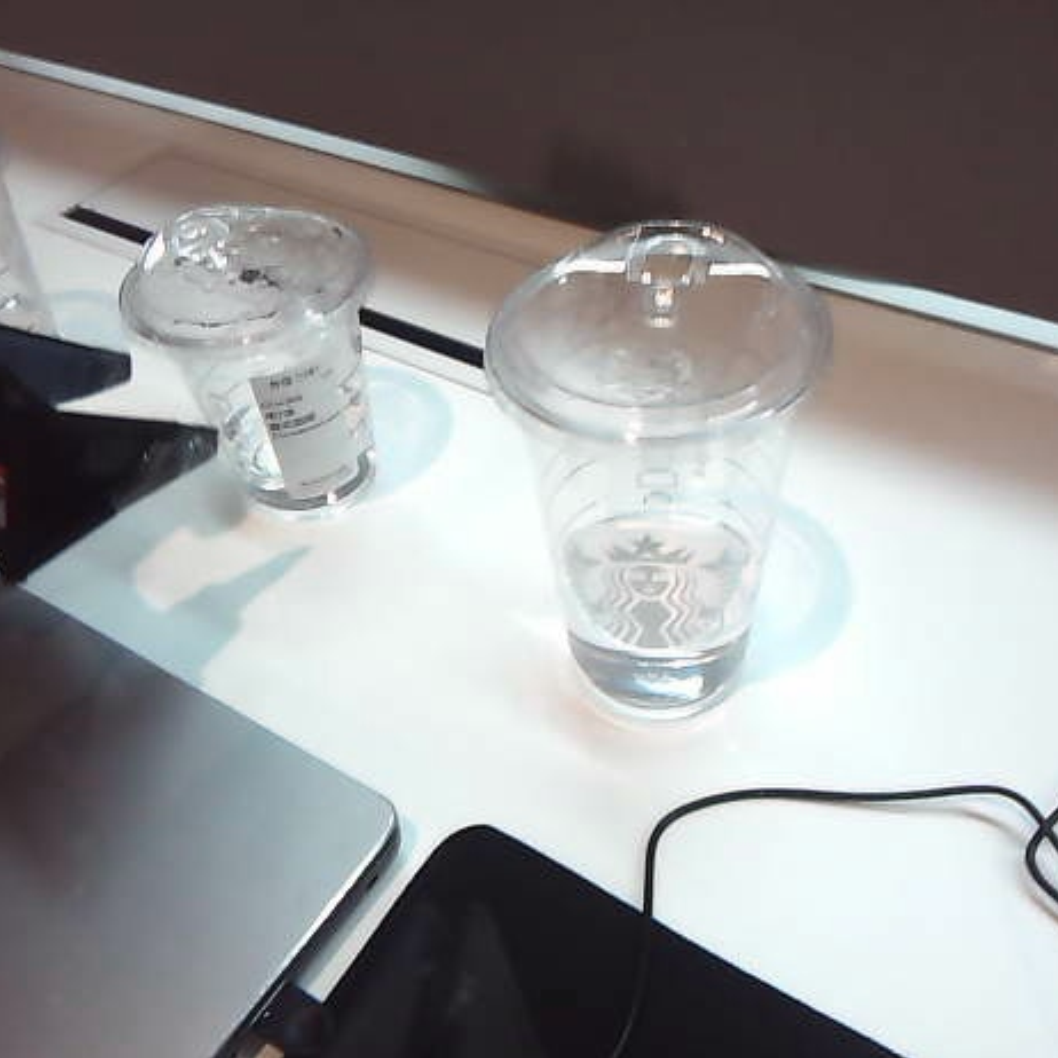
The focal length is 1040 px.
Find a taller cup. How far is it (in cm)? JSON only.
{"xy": [656, 360], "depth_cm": 27.9}
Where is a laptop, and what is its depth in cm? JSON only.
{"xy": [74, 869], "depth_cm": 32.5}
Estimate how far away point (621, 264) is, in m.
0.303
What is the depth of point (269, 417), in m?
0.411
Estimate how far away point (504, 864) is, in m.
0.331
